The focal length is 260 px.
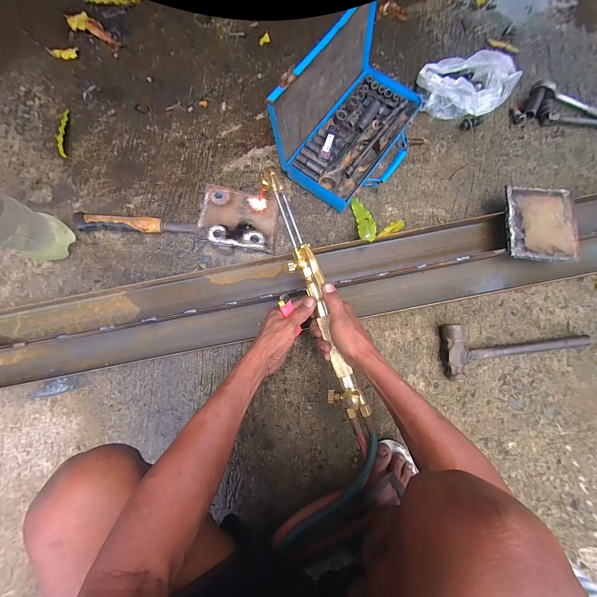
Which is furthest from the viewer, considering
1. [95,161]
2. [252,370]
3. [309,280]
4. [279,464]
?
[95,161]

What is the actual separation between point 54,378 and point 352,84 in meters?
0.87

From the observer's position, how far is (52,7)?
0.63 metres

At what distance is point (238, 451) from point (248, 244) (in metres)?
0.41

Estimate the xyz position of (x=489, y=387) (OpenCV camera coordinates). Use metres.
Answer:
(0.358, 0.166, 0.477)

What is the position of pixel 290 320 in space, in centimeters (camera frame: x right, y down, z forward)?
(-1.3, 3.2, 38.4)

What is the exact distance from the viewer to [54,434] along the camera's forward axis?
51.9 centimetres

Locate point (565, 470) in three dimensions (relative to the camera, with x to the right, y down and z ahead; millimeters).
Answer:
(479, 308, 458)

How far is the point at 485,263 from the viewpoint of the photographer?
0.51 meters

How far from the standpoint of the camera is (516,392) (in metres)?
0.48

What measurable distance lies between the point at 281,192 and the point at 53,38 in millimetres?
715

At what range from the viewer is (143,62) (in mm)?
606

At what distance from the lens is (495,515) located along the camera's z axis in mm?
159

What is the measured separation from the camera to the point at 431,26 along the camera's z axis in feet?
2.01

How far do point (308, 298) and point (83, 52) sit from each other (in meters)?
0.80

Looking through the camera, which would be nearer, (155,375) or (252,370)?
(252,370)

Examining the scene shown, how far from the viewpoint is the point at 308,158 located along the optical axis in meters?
0.52

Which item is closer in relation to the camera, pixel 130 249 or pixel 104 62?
pixel 130 249

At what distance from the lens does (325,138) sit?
0.52 m

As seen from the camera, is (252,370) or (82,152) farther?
(82,152)

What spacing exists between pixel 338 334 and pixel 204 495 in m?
0.24

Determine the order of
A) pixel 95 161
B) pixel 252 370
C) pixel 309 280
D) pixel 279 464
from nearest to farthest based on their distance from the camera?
pixel 252 370
pixel 309 280
pixel 279 464
pixel 95 161

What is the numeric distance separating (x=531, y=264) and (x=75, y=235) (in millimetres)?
926
